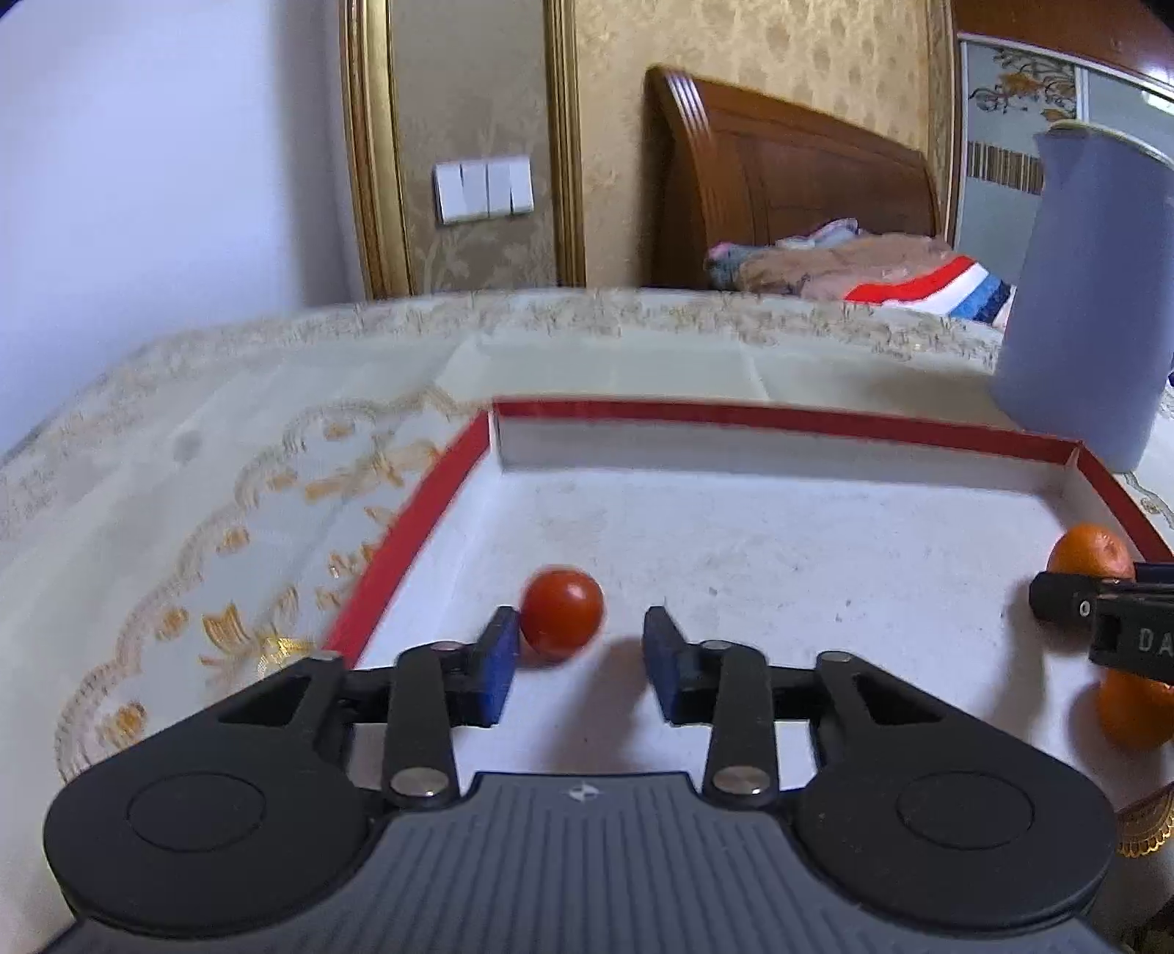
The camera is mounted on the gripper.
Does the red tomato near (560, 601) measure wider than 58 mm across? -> no
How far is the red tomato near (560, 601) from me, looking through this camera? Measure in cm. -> ~15.7 cm
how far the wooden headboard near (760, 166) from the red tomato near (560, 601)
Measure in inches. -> ~50.4 in
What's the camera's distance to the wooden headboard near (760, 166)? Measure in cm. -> ~107.9 cm
